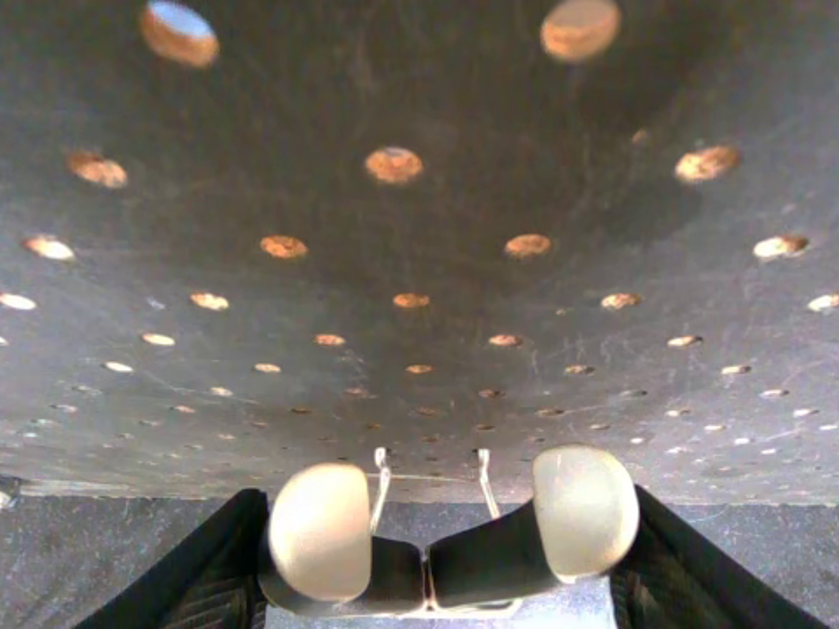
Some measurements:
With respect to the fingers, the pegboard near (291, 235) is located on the left.
